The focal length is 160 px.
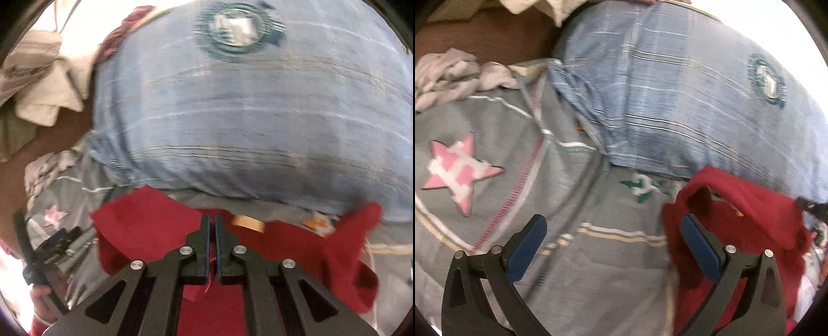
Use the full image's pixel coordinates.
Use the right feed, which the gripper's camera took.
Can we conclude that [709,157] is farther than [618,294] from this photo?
Yes

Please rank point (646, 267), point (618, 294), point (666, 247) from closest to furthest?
point (618, 294) → point (646, 267) → point (666, 247)

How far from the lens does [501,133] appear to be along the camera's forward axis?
16.8cm

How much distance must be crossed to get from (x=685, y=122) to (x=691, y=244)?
10.12 inches

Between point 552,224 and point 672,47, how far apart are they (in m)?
0.391

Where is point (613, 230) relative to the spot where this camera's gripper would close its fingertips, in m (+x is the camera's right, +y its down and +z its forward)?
(0.000, 0.054, 0.084)

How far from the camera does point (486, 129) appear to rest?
153 millimetres

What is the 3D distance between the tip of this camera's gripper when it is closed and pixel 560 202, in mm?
93

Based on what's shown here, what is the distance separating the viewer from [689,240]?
0.087 m

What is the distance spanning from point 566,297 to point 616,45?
421mm

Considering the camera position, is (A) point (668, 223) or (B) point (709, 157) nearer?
(A) point (668, 223)

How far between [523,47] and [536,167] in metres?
0.307

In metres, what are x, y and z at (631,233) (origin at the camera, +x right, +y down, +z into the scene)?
(0.025, 0.092, 0.211)

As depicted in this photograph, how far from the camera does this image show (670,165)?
0.320m

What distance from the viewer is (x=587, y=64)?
0.288 metres

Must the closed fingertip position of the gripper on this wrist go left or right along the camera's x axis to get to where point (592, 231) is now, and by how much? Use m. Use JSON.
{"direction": "left", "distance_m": 0.030}

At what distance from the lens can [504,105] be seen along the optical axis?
191 millimetres

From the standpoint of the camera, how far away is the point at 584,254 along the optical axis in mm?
177

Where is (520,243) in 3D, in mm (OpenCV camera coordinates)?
(-50, 41, 69)

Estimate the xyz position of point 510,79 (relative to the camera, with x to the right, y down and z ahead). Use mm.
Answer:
(-193, -166, 216)

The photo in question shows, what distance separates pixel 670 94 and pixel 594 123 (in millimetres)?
162

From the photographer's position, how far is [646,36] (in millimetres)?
255

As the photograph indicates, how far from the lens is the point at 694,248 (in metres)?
0.079

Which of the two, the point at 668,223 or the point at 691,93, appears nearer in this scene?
the point at 668,223

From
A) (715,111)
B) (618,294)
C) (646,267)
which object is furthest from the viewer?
(715,111)

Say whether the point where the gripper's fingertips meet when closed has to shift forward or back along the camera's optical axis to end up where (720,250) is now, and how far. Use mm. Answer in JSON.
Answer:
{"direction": "back", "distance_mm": 69}

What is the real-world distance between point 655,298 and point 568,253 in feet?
0.393
